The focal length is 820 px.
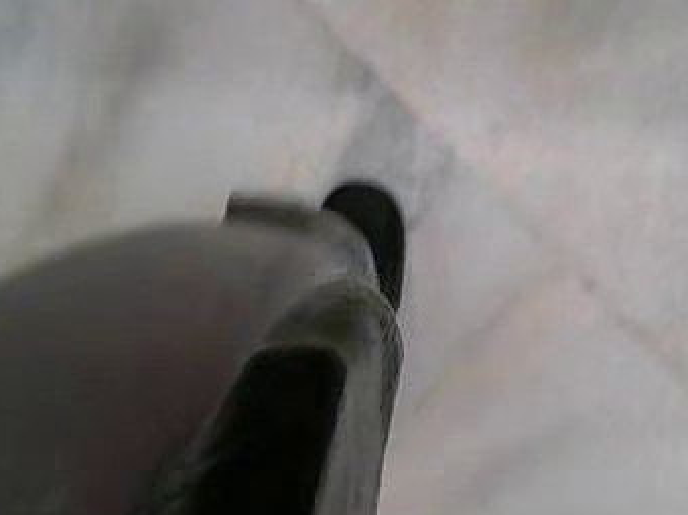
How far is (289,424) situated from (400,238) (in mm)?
550

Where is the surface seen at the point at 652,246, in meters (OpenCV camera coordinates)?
(0.232, -0.009, 0.596)

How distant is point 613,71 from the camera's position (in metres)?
0.584

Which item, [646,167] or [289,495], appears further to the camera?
[646,167]

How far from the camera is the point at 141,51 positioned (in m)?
0.617

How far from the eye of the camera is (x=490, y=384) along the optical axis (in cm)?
61.3

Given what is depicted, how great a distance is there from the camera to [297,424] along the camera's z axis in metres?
0.066

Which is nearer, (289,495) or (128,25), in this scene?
(289,495)

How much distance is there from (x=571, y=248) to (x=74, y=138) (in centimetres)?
37.2

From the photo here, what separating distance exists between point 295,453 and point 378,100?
0.566 m

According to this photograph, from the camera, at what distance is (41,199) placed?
24.88 inches

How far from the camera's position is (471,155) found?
609mm

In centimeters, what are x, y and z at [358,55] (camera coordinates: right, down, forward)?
(1.2, -14.6, 60.6)

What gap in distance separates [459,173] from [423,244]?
0.060 meters

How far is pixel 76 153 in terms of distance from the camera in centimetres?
62.7

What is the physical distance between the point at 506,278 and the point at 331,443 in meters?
0.558

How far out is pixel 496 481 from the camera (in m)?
0.615

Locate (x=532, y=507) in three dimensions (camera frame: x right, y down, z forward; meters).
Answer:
(0.146, 0.194, 0.614)

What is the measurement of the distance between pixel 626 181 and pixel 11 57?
0.454 meters

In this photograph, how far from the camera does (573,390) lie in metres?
0.608
